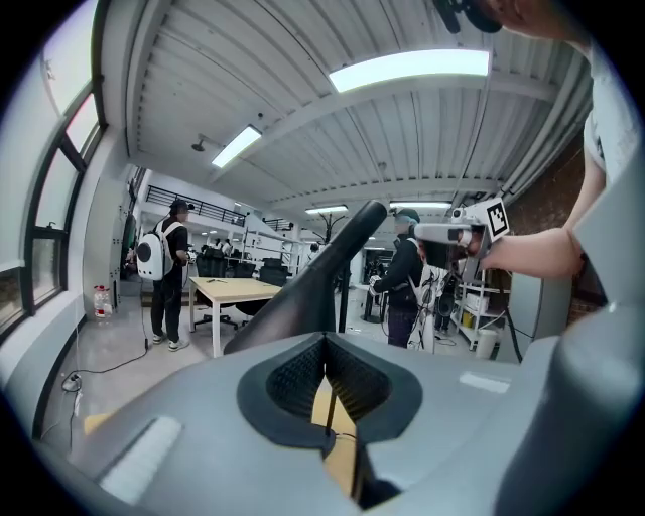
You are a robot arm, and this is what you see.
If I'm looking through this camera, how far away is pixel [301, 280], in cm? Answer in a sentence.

From where the picture was taken, pixel [301, 280] is about 19.6 centimeters away.

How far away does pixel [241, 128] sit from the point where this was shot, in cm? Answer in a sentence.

Pixel [241, 128] has a depth from the camera of 161.1 centimeters.

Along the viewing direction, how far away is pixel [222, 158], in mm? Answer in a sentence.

From where the picture was taken, pixel [222, 158] is about 1786 millimeters away.

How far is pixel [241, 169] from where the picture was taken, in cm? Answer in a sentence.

The camera sees pixel [241, 169] at a depth of 269.2 centimeters.

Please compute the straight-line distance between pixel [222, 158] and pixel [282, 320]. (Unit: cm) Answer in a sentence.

From pixel [222, 158] to pixel [282, 320] it is 266.4 centimeters.

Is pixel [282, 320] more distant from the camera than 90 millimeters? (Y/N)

Y

